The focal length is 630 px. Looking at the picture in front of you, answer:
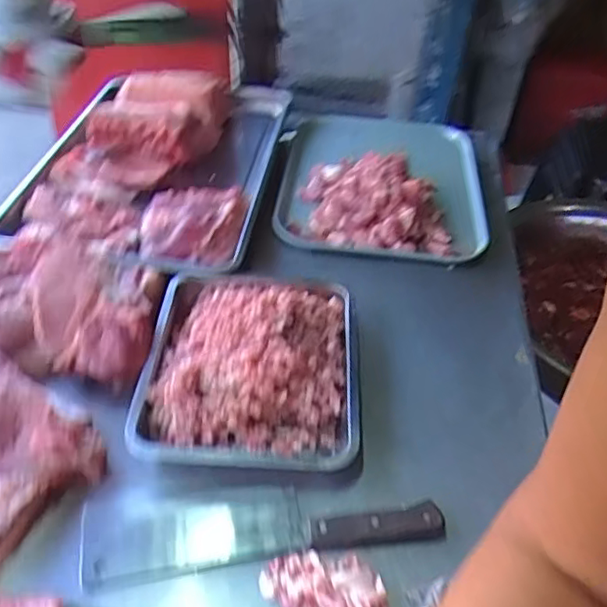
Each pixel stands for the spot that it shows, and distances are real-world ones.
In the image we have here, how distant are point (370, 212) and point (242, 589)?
604mm

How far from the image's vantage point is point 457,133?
49.99 inches

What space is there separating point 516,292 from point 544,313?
280mm

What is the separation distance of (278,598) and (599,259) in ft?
3.32

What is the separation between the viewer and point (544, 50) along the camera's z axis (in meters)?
2.27

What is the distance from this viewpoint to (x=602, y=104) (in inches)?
102.32

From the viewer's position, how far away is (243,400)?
0.70 meters

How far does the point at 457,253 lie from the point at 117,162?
584mm

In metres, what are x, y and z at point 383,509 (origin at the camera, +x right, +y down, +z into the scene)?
(0.085, 0.218, 0.664)

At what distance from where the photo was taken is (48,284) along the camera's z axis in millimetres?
788

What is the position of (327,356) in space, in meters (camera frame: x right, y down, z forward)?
(0.030, 0.067, 0.791)

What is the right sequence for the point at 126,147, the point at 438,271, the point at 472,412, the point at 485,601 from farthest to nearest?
1. the point at 126,147
2. the point at 438,271
3. the point at 472,412
4. the point at 485,601

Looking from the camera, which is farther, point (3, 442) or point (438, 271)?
point (438, 271)

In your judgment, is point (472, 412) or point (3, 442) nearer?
point (3, 442)

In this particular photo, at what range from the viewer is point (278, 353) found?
0.73 m

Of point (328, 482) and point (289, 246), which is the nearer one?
point (328, 482)

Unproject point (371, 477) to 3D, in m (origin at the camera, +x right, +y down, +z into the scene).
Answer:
(0.078, 0.199, 0.715)

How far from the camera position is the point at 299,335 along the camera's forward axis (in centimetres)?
78.6

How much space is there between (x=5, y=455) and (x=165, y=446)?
0.16 m

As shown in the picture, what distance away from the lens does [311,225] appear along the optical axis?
1.03m

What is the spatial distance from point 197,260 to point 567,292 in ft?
2.47

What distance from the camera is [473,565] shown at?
354 millimetres

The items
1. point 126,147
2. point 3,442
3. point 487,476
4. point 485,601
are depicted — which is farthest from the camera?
point 126,147
